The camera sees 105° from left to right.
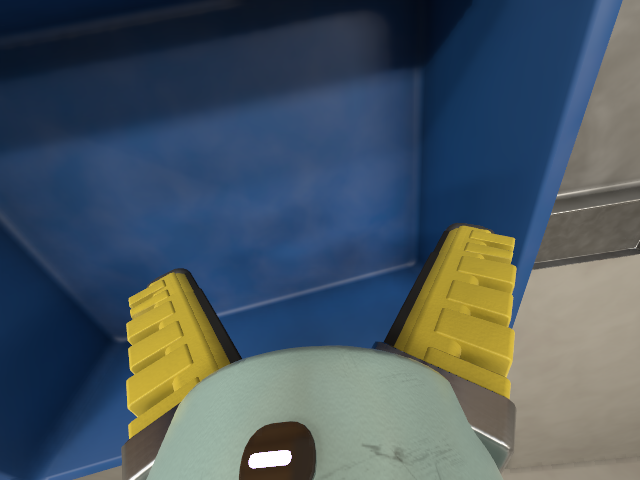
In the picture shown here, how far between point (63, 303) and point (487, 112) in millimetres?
386

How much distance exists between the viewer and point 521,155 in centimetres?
13.6

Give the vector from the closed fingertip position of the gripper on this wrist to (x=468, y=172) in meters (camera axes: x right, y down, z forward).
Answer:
(0.110, -0.065, 0.062)

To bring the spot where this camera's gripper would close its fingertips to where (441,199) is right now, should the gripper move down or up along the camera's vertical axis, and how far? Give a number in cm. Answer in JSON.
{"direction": "up", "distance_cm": 5.2}

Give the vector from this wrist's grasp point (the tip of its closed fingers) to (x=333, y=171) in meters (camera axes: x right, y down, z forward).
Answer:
(0.014, -0.080, 0.114)

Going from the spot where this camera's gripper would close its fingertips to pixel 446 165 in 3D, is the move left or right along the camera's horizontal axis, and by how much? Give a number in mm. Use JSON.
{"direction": "right", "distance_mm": 106}

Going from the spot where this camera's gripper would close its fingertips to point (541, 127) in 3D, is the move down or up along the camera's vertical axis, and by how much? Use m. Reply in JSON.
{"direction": "up", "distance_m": 0.072}

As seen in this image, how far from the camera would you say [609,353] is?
1.747 m

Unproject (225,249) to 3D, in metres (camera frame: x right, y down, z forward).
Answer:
(-0.097, 0.010, 0.251)

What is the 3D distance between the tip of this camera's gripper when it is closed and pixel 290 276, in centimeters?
17.0

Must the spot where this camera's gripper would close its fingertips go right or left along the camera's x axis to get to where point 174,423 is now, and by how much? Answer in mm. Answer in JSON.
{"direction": "left", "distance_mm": 26}

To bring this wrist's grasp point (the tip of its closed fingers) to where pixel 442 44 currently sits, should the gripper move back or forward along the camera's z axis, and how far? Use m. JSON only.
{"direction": "forward", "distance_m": 0.056}

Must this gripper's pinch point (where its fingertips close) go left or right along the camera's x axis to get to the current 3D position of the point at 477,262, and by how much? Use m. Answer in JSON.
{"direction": "right", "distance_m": 0.052}

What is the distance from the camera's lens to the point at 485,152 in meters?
0.160

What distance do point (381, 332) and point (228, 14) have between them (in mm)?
278

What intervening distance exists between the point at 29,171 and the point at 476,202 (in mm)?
341

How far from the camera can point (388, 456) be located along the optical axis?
0.102 ft

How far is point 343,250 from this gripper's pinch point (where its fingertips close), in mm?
163

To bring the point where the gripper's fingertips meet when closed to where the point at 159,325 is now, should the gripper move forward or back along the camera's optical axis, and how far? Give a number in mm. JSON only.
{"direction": "back", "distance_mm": 35}

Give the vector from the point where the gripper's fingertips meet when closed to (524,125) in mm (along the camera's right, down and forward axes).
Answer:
(110, -77, 13)
